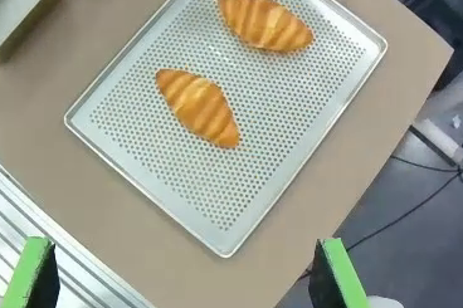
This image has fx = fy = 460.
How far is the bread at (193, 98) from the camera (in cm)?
63.1
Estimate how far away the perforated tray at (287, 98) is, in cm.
67.7
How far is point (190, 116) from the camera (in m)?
0.607
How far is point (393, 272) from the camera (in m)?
1.443
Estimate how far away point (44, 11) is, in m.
0.676
